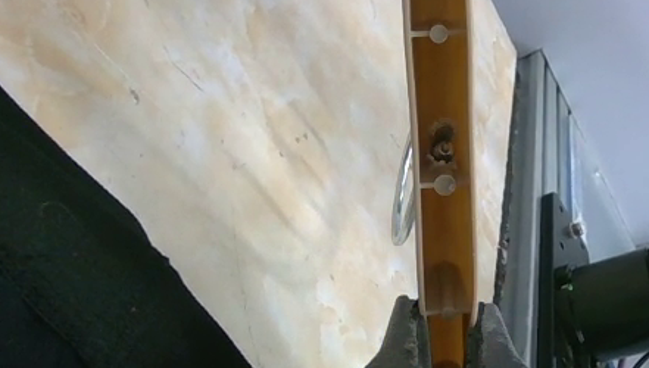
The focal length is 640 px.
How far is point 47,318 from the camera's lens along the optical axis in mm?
133

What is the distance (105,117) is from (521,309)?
245mm

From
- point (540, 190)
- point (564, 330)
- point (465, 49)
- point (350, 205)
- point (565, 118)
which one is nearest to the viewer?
point (465, 49)

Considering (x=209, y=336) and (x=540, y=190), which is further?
(x=540, y=190)

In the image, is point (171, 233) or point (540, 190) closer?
point (171, 233)

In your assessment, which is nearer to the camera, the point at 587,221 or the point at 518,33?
the point at 587,221

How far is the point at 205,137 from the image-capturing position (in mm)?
188

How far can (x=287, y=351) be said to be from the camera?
183 millimetres

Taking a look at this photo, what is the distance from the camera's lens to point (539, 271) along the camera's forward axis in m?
0.371

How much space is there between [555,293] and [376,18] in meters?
0.194

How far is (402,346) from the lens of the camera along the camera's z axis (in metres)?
0.109

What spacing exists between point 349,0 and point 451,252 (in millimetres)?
206

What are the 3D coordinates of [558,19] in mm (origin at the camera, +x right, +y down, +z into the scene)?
(222, -158, 588)

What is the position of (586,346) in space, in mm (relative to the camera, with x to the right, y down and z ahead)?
(158, 98, 359)

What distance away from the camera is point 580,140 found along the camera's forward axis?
63.2cm

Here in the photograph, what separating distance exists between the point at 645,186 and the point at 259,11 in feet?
1.901

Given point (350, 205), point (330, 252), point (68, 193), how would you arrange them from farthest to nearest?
point (350, 205) → point (330, 252) → point (68, 193)

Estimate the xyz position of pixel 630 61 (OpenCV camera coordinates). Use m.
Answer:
(0.299, -0.123, 0.590)

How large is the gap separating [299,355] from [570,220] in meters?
0.334

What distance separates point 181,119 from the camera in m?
0.183

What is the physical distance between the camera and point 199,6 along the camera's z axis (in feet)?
0.679

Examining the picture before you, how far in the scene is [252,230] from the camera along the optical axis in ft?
0.621

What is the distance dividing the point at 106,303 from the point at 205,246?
0.035m
